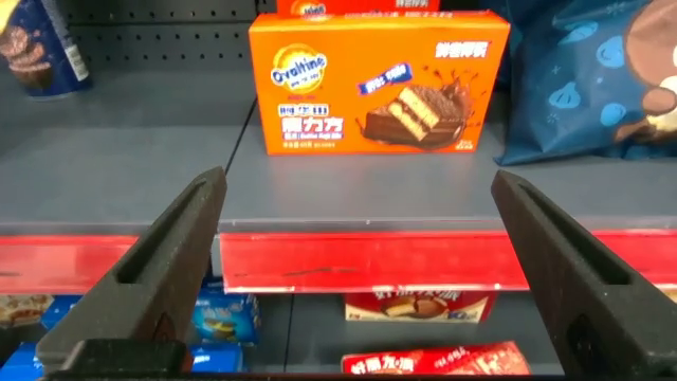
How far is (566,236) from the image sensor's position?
0.297ft

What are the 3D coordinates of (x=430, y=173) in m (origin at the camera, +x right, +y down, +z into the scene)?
(0.073, -0.013, 0.269)

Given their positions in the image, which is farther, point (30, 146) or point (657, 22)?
point (30, 146)

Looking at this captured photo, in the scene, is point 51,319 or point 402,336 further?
point 402,336

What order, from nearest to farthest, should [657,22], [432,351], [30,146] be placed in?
[657,22] < [30,146] < [432,351]

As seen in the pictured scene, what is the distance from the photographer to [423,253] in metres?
0.23

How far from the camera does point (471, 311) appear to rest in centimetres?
60.6

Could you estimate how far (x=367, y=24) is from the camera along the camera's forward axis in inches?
9.25

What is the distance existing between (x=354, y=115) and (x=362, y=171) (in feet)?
0.14

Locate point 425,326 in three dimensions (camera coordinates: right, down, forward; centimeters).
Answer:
(16.1, 24.5, 61.9)

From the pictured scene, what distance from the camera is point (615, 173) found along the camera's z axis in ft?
0.86

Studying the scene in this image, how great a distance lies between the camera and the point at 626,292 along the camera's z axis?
0.239 ft

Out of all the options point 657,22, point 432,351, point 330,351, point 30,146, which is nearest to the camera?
point 657,22

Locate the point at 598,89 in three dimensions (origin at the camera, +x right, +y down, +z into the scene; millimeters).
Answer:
(182, -70, 239)

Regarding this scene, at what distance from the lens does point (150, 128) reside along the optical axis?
0.33 m

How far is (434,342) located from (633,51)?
512 millimetres

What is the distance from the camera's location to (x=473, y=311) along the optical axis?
60.6 centimetres

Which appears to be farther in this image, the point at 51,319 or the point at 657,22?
the point at 51,319

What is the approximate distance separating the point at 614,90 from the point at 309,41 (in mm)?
212

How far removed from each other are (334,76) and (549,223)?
19.4cm

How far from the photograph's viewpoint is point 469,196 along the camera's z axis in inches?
9.69

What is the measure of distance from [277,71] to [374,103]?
76 millimetres

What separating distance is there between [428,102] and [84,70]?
0.39 m
